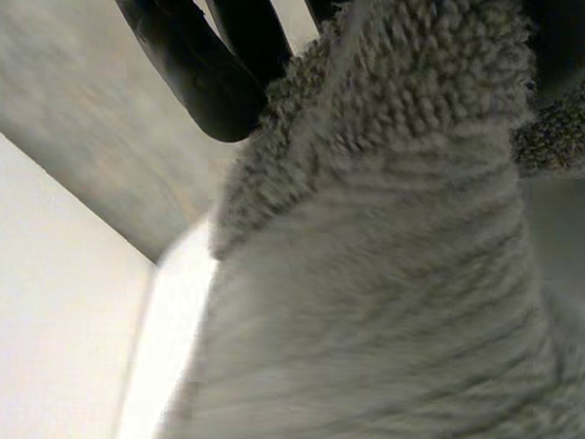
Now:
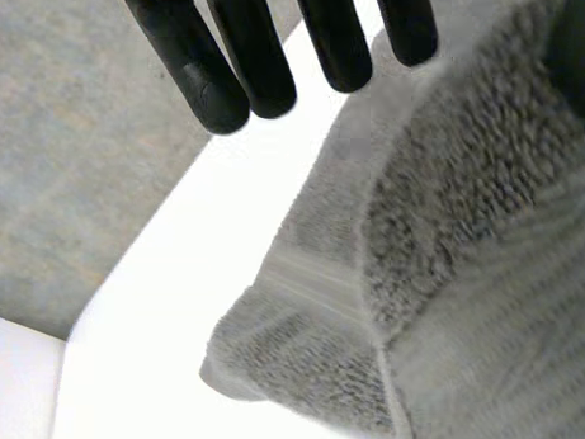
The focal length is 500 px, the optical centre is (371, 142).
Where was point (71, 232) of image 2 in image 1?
[187, 168]
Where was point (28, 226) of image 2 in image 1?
[154, 151]
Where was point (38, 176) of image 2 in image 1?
[174, 109]
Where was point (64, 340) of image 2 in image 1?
[153, 263]
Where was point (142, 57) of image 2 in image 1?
[291, 23]
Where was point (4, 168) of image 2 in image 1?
[149, 94]
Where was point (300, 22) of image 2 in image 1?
hidden
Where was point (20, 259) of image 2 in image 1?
[139, 179]
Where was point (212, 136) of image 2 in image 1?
hidden
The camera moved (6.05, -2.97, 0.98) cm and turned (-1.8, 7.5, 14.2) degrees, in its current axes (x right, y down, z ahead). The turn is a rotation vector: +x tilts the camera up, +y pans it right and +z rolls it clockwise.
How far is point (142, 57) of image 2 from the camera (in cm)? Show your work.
Same point in image 1: (291, 23)
Lens distortion: small
Corrected for the turn = (291, 23) rotated by (1.8, -7.5, -14.2) degrees = (192, 35)
Disparity in x = 192 - 142 = 50 px
Pixels from centre = 192 - 371 = -179 px
Depth = (focal length · move right - pixels from centre · move ahead) / disparity = (500 · 6.05 - (-179) · 0.98) / 50 = (3025 - (-175.42)) / 50 = 3200.42 / 50 = 64.0 cm
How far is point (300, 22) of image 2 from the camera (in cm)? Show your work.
Same point in image 1: hidden, so can't triangulate
Estimated depth ≈ 71.3 cm
